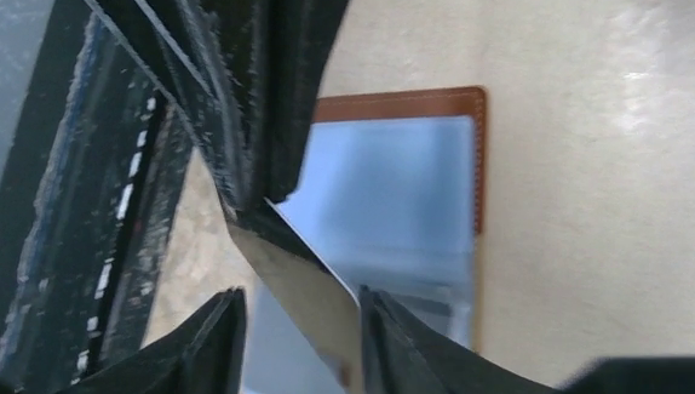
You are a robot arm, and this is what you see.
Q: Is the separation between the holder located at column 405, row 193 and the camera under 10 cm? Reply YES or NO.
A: NO
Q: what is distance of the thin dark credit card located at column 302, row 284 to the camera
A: 12 cm
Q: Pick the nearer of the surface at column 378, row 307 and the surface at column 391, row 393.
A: The surface at column 391, row 393
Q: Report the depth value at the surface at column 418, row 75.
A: 23 cm
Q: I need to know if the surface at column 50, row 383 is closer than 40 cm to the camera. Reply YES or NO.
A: YES
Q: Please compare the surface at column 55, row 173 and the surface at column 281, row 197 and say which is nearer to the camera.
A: The surface at column 281, row 197
